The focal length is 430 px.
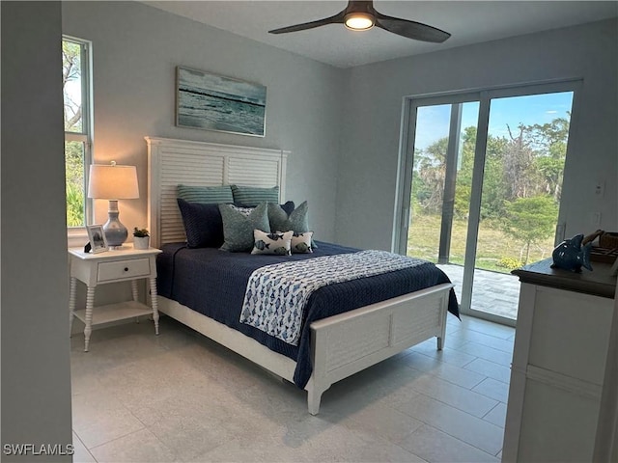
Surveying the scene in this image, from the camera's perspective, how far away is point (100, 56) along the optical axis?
325 cm

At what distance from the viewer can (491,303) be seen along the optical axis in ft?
13.8

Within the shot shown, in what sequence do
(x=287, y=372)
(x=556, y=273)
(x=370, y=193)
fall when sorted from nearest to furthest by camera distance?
1. (x=556, y=273)
2. (x=287, y=372)
3. (x=370, y=193)

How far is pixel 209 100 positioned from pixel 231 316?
2145mm

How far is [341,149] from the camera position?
17.3ft

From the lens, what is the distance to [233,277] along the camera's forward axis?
9.18 feet

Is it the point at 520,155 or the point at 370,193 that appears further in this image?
the point at 370,193

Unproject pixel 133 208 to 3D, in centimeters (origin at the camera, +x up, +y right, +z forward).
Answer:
(19, -147, 360)

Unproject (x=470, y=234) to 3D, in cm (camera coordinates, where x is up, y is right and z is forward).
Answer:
(-3, 161, 428)

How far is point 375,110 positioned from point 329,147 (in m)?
0.68

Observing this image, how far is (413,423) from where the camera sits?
2.30 m

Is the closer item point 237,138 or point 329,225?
point 237,138

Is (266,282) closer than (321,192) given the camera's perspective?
Yes

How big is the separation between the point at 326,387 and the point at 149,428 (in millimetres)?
945

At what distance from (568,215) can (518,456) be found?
2.67m

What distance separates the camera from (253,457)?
1.97m

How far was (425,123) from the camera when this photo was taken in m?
4.62

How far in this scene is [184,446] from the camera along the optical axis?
2.03 metres

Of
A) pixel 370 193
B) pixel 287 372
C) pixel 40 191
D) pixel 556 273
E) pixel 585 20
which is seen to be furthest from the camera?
pixel 370 193

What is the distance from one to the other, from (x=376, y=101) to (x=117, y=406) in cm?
396

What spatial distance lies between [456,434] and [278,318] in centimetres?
111

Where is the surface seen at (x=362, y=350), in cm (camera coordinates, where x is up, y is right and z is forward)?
(-73, 33, 263)

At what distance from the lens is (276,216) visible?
12.2 ft
